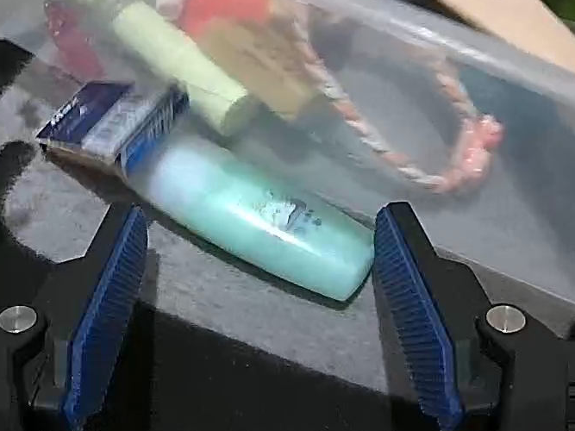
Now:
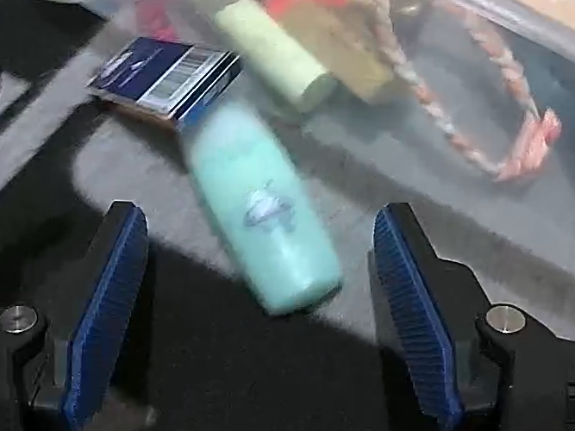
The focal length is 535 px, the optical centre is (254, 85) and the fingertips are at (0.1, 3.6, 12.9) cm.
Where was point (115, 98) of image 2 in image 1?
[61, 145]
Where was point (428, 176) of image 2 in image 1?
[363, 192]
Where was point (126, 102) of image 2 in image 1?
[70, 148]
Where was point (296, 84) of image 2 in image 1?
[218, 108]
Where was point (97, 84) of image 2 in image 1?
[46, 132]
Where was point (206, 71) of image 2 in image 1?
[146, 111]
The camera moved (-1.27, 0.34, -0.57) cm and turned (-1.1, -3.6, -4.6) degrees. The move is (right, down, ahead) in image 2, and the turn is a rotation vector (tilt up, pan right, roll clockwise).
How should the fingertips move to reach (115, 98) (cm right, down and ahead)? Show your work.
In image 1: (61, 145)
Lens distortion: too large to triangulate
Estimated depth ≈ 15.3 cm
Right of the camera = (x − centre x) × depth ÷ focal length = (115 − 254) × 15.3 ÷ 535 = -4.0 cm
Down from the camera = (y − centre y) × depth ÷ focal length = (98 − 85) × 15.3 ÷ 535 = 0.4 cm
Offset = (right, down, depth) − fingertips = (-4.0, 0.4, 15.3) − (0.1, 3.6, 12.9) = (-4.1, -3.2, 2.4) cm
Between the fingers? no
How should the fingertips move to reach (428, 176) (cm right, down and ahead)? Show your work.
In image 1: (363, 192)
Lens distortion: too large to triangulate
Estimated depth ≈ 13.2 cm
Right of the camera ≈ 4.5 cm
Down from the camera ≈ 2.4 cm
Offset = (right, down, depth) − fingertips = (4.5, 2.4, 13.2) − (0.1, 3.6, 12.9) = (4.4, -1.2, 0.3) cm
Between the fingers? maybe
